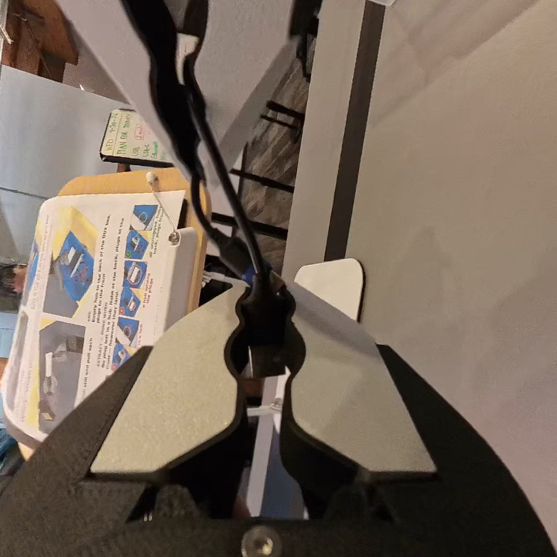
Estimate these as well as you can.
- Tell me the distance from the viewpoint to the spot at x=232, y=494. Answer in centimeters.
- Approx. 12.6 cm
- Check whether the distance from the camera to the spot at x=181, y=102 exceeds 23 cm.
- No
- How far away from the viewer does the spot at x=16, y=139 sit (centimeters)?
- Approx. 386.5 cm
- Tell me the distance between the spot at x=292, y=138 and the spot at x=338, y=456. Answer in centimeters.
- Approx. 338.3 cm
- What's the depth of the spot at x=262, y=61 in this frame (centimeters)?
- Approx. 8.6 cm
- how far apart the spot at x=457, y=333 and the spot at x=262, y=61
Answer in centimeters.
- Approx. 20.1 cm
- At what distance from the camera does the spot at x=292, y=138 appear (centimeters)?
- Approx. 319.9 cm
